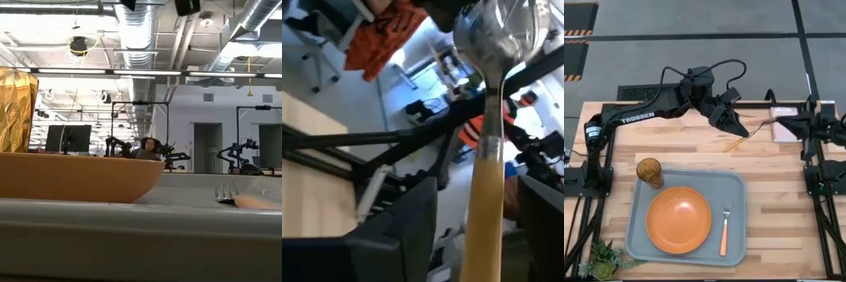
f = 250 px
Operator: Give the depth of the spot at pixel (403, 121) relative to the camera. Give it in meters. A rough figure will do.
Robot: 3.7 m
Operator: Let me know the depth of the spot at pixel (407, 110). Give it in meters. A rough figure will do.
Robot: 3.9 m
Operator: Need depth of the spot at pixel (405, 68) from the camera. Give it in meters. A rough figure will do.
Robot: 4.8 m
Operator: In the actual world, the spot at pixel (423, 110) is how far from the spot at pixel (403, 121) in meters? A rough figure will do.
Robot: 0.3 m
